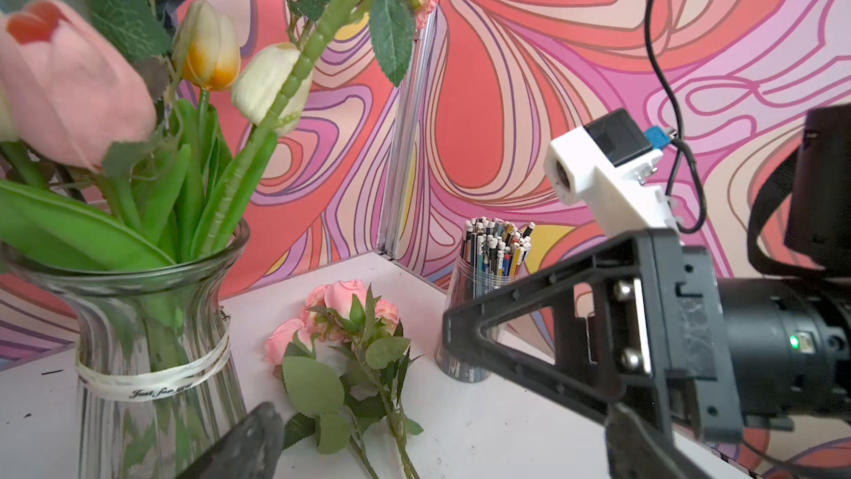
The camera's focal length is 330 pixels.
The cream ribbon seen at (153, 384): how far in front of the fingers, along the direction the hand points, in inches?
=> 2.5
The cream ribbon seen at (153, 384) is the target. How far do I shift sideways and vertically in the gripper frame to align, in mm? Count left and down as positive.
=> 155, 60
